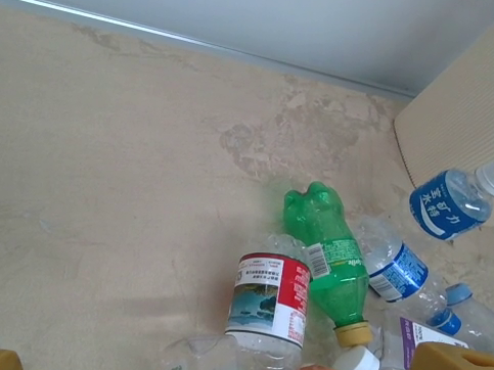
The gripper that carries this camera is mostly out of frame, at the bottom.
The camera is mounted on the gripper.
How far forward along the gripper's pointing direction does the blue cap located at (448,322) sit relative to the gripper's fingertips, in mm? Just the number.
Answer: 264
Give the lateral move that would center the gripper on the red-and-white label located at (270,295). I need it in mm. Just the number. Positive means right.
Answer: 45
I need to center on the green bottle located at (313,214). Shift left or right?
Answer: right
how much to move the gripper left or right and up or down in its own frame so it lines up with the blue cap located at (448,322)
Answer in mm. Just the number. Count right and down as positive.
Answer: [254, 215]
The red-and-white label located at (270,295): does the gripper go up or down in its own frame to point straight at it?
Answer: down
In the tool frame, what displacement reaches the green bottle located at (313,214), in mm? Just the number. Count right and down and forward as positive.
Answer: [100, 97, 284]
